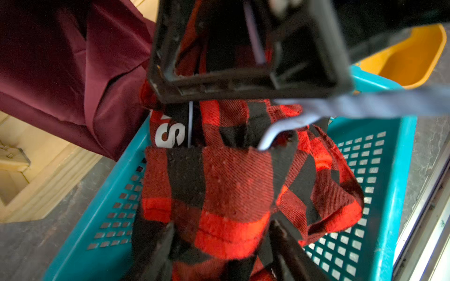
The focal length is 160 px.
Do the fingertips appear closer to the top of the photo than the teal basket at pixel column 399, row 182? no
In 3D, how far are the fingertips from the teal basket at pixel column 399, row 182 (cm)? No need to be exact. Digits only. 17
